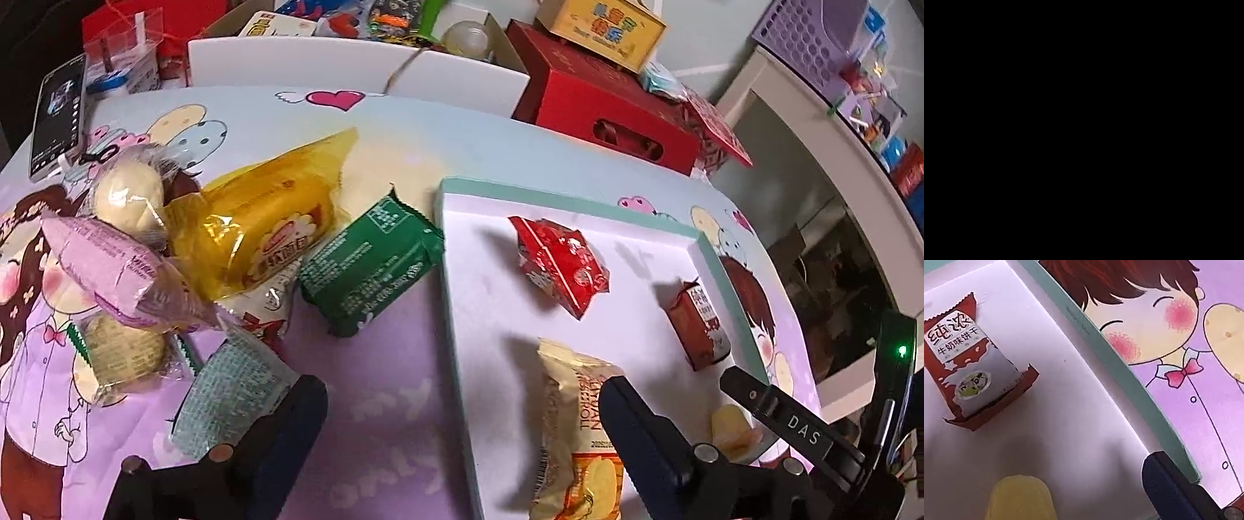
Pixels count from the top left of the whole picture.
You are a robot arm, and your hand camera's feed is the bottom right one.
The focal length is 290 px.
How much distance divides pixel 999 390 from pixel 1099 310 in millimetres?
96

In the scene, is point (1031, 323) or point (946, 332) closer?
point (946, 332)

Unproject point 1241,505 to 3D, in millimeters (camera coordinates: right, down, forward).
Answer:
(94, 66, 141)

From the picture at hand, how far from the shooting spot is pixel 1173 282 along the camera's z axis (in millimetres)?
210

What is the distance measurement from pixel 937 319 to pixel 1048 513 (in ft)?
0.43

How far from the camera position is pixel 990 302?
204 millimetres

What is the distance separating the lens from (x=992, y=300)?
0.672ft

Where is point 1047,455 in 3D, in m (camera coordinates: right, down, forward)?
(-0.019, 0.036, 0.155)

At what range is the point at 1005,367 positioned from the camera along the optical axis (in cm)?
14.9

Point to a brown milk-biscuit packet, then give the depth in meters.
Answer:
[968, 365], 0.147 meters

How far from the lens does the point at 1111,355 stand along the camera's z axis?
157mm

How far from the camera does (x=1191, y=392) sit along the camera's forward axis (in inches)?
6.72

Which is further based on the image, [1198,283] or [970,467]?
[1198,283]

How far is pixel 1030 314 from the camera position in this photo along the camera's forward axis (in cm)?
20.0

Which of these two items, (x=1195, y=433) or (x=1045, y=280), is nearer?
(x=1195, y=433)

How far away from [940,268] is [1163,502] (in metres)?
0.23

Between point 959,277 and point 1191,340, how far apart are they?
0.19 meters

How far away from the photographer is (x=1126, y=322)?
0.638ft
